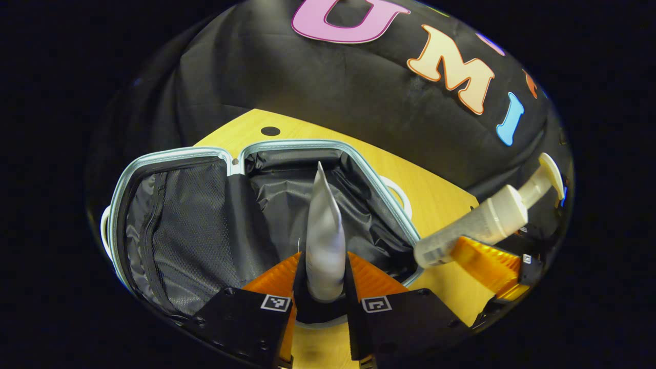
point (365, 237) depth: 26.3 centimeters.
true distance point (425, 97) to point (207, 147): 56.6 centimeters.
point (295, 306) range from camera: 6.3 centimeters.
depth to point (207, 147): 21.7 centimeters.
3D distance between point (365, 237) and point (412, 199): 22.8 centimeters.
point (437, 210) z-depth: 40.9 centimeters.
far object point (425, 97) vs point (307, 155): Point (425, 97).
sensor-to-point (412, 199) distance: 40.5 centimeters.
